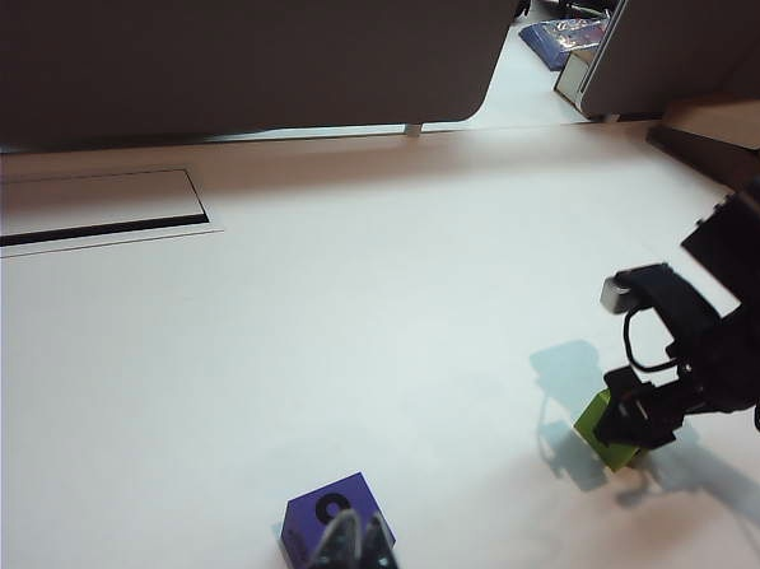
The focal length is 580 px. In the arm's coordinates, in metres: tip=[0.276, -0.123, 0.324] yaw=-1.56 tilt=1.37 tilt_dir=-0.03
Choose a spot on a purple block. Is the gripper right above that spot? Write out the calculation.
Purple block: at (309, 512)
Spot straight below the gripper: below the image
Gap right in the image: about -0.010 m
Gap up in the image: about 0.139 m
Image right, in the arm's axes = (cos(yaw), sin(yaw)) = (cos(-1.56), sin(-1.56)) = (0.011, -1.000)
Image up, in the arm's axes = (-sin(yaw), cos(yaw)) = (1.000, 0.011)
Move = gap right * image right + gap up * image up = -0.010 * (0.011, -1.000) + 0.139 * (1.000, 0.011) = (0.139, 0.012) m
Goal = tip + move = (0.276, -0.123) + (0.139, 0.012) = (0.415, -0.111) m
Length of the move = sqrt(0.139^2 + 0.012^2) = 0.140 m
Lined up (within 0.02 m)? 0.140 >= 0.02, so no
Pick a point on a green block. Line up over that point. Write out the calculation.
Green block: at (615, 455)
Spot straight below the gripper: below the image
Gap right in the image: about 0.233 m
Gap up in the image: about 0.243 m
Image right, in the arm's axes = (cos(yaw), sin(yaw)) = (cos(-1.56), sin(-1.56)) = (0.011, -1.000)
Image up, in the arm's axes = (-sin(yaw), cos(yaw)) = (1.000, 0.011)
Move = gap right * image right + gap up * image up = 0.233 * (0.011, -1.000) + 0.243 * (1.000, 0.011) = (0.246, -0.230) m
Goal = tip + move = (0.276, -0.123) + (0.246, -0.230) = (0.522, -0.353) m
Length of the move = sqrt(0.246^2 + (-0.230)^2) = 0.337 m
Lined up already (within 0.02 m)? 0.337 >= 0.02, so no
